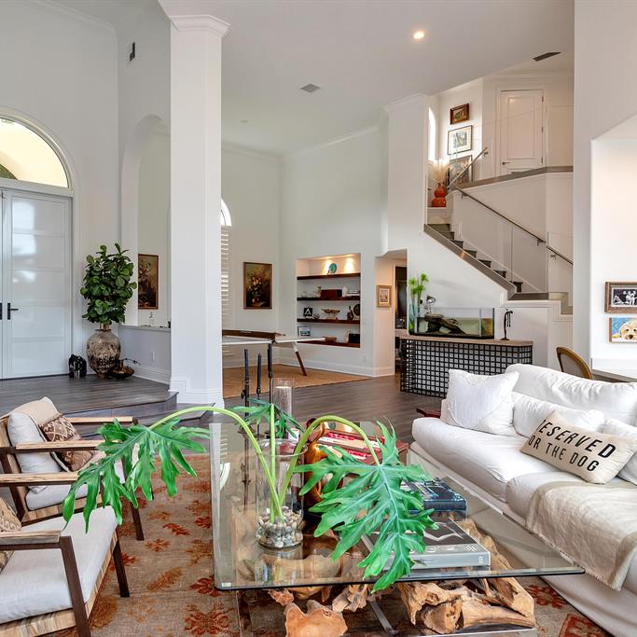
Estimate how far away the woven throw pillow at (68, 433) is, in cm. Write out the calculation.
Edges: (48, 420), (84, 465)
Physical size ≈ 35.8 cm
Size in pixels = √((84 - 48)² + (465 - 420)²) = 58 px
Focal length ≈ 500 px
Depth = focal length × physical size / size in pixels = 500 × 35.8 / 58 = 308.6 cm
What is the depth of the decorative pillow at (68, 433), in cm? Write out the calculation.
Edges: (48, 420), (85, 465)
Physical size ≈ 35.7 cm
Size in pixels = √((85 - 48)² + (465 - 420)²) = 58 px
Depth = focal length × physical size / size in pixels = 500 × 35.7 / 58 = 307.8 cm
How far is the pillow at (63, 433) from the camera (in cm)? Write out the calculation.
Edges: (48, 420), (84, 465)
Physical size ≈ 35.8 cm
Size in pixels = √((84 - 48)² + (465 - 420)²) = 58 px
Depth = focal length × physical size / size in pixels = 500 × 35.8 / 58 = 308.6 cm
